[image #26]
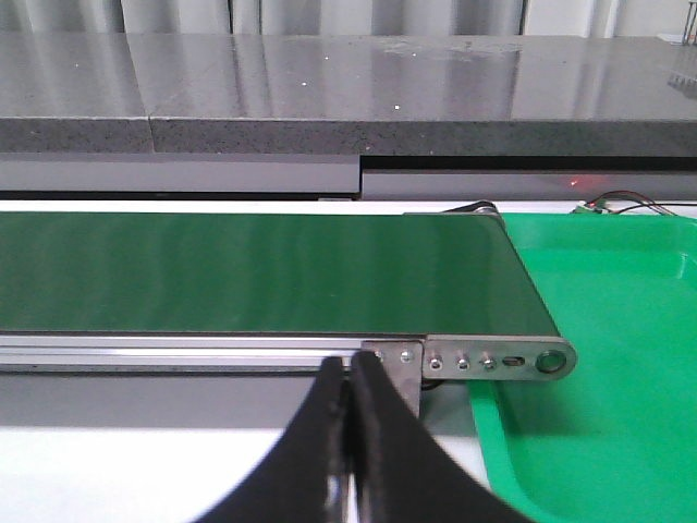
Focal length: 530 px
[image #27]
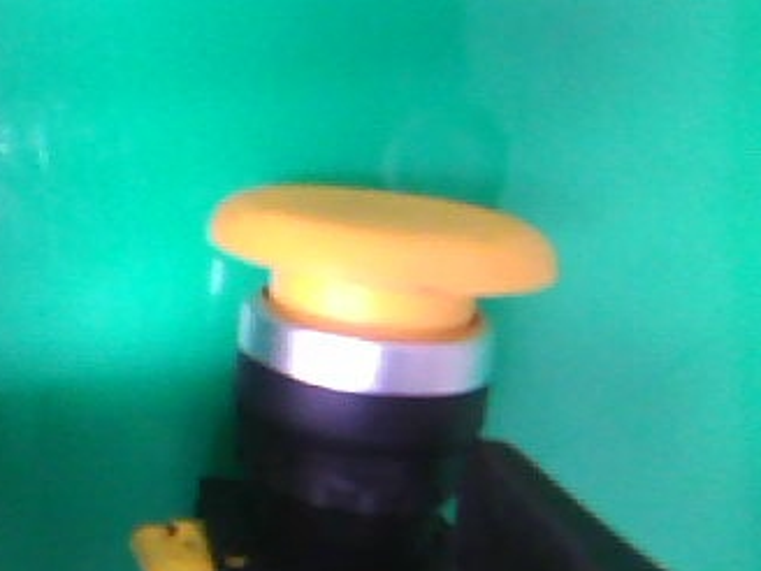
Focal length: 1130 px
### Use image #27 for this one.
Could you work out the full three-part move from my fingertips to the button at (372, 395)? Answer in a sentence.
Move the gripper 0.015 metres right, 0.015 metres up and 0.003 metres forward.

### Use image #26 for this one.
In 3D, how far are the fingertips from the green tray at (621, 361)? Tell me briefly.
0.315 metres from the fingertips.

